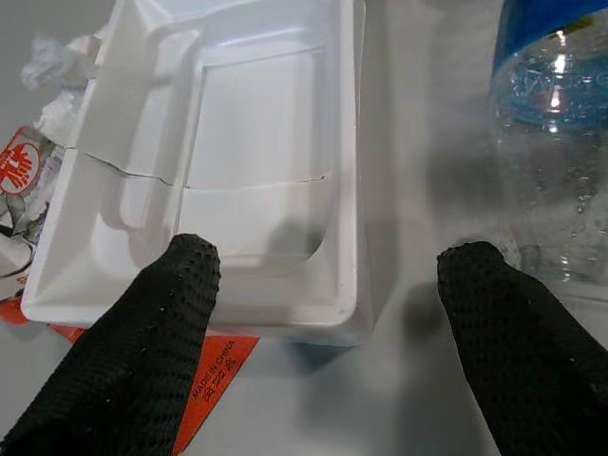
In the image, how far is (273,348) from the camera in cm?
11.9

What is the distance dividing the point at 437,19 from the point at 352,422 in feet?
0.486

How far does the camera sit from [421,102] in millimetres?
139

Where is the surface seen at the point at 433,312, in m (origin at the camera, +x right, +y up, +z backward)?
(0.037, -0.026, -0.111)

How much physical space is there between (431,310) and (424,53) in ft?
0.320

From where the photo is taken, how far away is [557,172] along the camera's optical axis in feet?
0.337

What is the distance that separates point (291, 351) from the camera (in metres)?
0.118

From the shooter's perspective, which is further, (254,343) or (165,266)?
(254,343)

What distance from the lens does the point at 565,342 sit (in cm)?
6.1

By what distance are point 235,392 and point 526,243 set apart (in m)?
0.095

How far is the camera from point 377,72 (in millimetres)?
150

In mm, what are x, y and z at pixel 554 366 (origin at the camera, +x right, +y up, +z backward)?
(39, -23, -61)

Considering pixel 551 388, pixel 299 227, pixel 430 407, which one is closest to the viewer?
pixel 551 388

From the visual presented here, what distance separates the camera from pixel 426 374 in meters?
0.104

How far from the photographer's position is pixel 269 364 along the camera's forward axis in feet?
0.387

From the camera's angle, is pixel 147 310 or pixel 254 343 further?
pixel 254 343

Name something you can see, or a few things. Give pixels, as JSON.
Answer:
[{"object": "clear plastic bottle", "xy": [552, 143]}]

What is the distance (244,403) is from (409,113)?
11.2 centimetres
